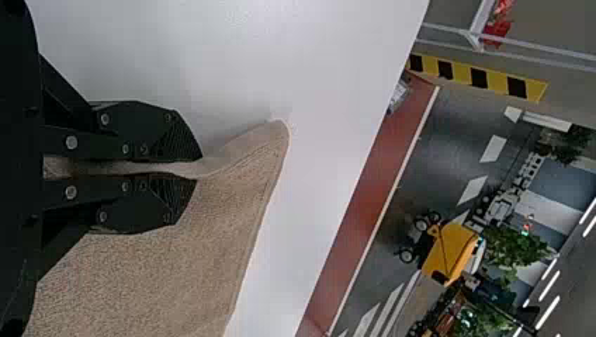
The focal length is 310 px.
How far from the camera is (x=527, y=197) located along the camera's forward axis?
472.92 inches

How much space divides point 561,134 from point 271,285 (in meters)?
14.548

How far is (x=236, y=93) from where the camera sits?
21.1 cm

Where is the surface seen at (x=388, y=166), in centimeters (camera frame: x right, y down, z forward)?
(78.7, -0.7, 264.9)

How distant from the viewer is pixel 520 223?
11.490 metres

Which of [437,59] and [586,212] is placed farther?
[586,212]

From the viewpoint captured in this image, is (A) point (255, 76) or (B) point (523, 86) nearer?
(A) point (255, 76)

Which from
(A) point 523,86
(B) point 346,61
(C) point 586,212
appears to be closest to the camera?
(B) point 346,61

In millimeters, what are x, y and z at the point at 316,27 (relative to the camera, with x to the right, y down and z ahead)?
(15, -109, 236)

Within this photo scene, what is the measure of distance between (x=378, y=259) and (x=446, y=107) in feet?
6.185

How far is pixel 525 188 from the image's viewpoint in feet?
38.850

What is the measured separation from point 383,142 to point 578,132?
12601mm

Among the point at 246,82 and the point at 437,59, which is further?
the point at 437,59

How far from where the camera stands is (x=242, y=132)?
0.226m

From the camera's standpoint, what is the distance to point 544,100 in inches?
58.26

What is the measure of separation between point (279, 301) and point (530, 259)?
936.1cm

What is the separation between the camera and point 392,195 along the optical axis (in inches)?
120.11

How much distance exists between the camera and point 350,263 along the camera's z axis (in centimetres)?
301.0

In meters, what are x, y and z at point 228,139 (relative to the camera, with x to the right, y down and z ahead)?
(-0.050, -0.020, 0.219)

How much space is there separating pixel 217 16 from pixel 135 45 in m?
0.051

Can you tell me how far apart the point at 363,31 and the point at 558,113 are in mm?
1985

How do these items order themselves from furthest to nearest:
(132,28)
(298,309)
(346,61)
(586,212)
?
1. (586,212)
2. (298,309)
3. (346,61)
4. (132,28)

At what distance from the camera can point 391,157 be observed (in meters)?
2.619
